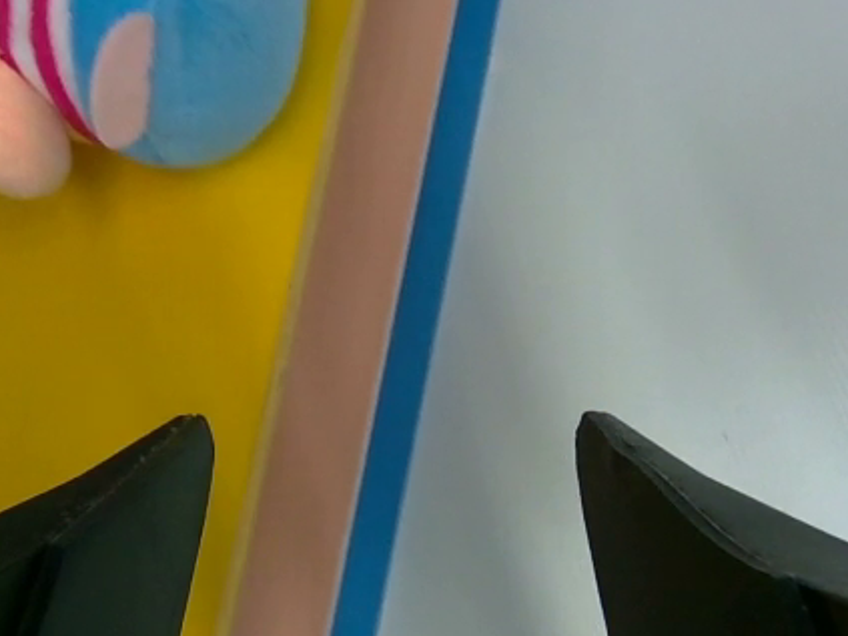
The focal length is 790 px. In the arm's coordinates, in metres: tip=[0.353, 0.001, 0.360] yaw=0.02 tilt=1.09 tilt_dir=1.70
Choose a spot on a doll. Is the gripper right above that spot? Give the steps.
Doll: at (109, 1)
Going straight down, the gripper lands at: (514, 482)
Offset right in the image ≈ -0.064 m
Offset up in the image ≈ 0.099 m
Image right, in the arm's axes = (cos(yaw), sin(yaw)) = (cos(0.02), sin(0.02)) = (1.000, 0.020)
Image up, in the arm's axes = (-sin(yaw), cos(yaw)) = (-0.020, 1.000)
Move = offset right * image right + offset up * image up = -0.064 * (1.000, 0.020) + 0.099 * (-0.020, 1.000) = (-0.066, 0.098) m
Goal = tip + move = (0.353, 0.001) + (-0.066, 0.098) = (0.287, 0.099) m
Distance to move = sqrt((-0.066)^2 + 0.098^2) = 0.118 m
Lined up (within 0.02 m)? 0.118 >= 0.02, so no
